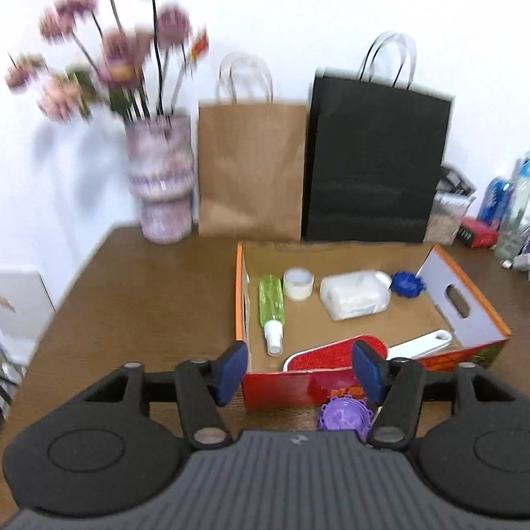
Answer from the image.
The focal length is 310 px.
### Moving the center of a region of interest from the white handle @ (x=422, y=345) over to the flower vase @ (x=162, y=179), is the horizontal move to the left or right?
left

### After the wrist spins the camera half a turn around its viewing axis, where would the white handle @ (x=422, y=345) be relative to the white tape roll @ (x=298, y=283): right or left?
left

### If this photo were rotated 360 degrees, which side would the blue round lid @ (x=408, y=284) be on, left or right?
right

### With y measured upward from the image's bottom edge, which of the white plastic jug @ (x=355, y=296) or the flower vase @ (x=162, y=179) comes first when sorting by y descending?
the flower vase

